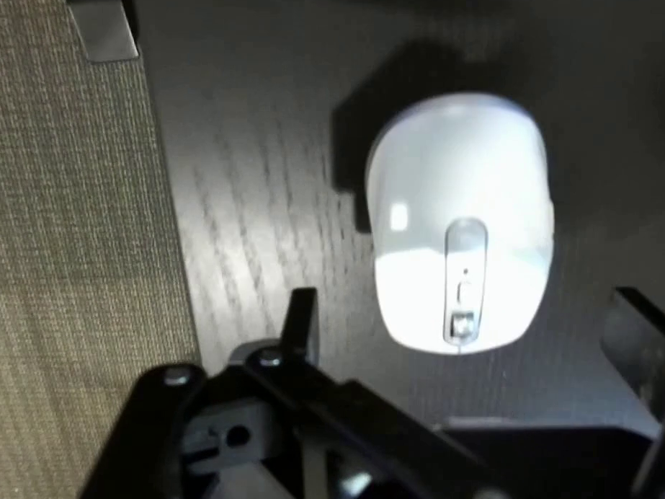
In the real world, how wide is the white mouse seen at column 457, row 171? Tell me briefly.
Just about 5.9 centimeters.
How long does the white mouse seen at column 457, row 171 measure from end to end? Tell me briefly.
9.0 centimeters.
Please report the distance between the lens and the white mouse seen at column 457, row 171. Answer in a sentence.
It's about 16.1 centimeters away.
